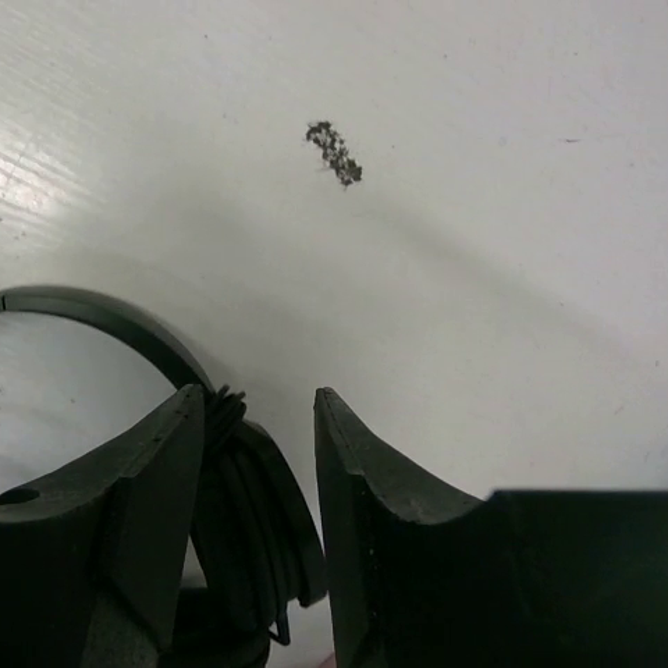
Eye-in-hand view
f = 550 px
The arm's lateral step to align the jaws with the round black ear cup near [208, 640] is 1.8 cm left.
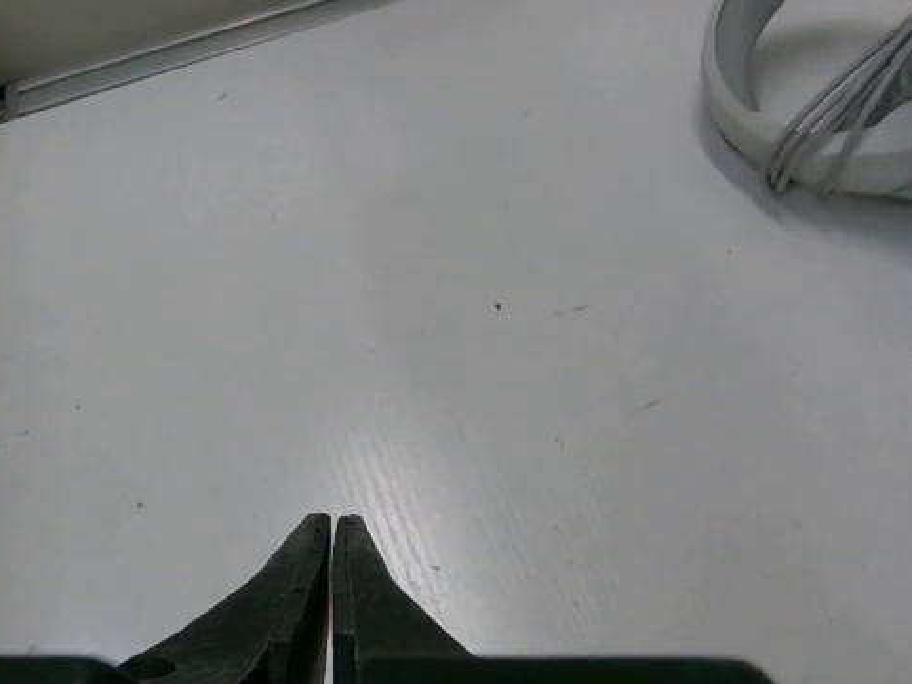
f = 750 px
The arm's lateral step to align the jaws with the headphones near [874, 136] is 24.4 cm right.
